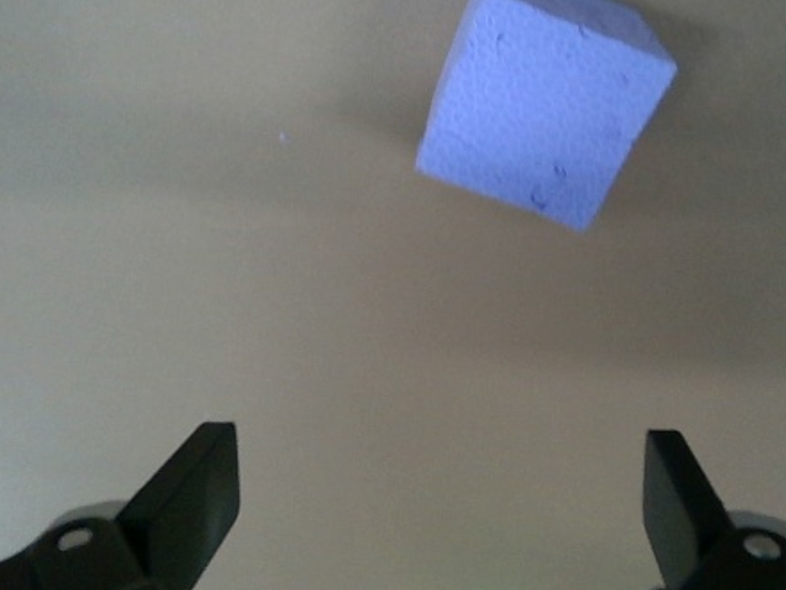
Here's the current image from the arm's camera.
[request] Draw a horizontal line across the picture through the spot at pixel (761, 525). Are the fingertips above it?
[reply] Yes.
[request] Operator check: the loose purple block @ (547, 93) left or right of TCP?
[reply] For the loose purple block @ (547, 93), it's right.
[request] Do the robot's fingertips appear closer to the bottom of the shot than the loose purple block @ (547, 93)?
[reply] Yes.
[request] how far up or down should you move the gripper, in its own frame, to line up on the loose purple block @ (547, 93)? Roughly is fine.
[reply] You'd move 9 cm up.
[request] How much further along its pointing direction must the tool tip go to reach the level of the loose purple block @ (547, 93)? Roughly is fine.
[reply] Estimated 5 cm.
